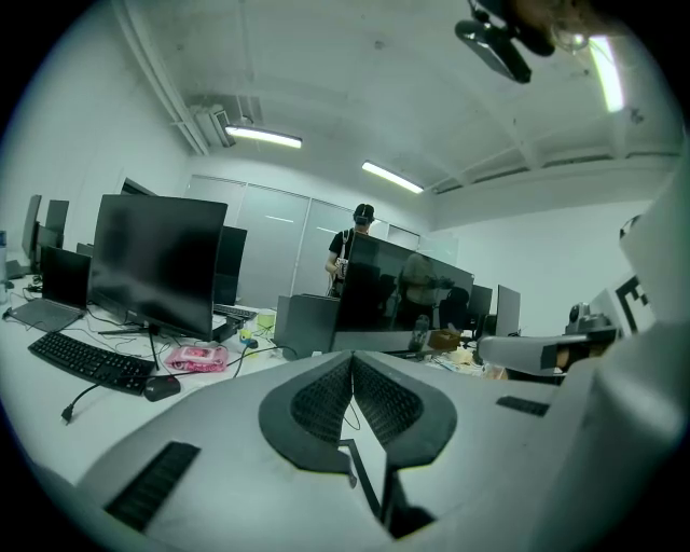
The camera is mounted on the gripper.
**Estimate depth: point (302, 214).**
Point (302, 214) sits about 261.8 cm away.

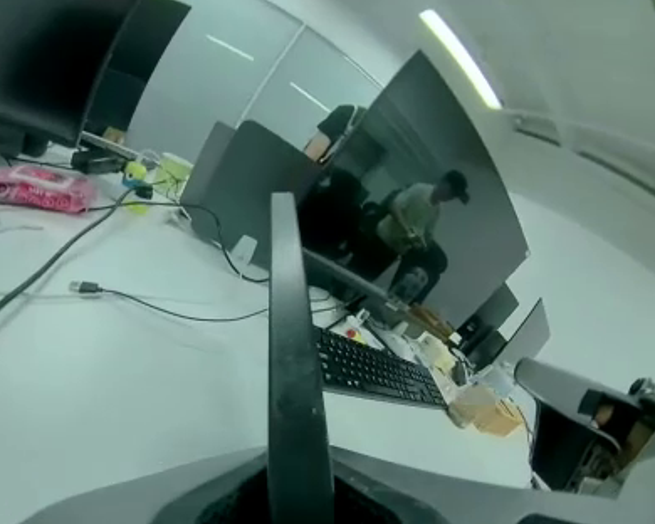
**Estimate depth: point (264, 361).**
Point (264, 361) sits about 29.4 cm away.

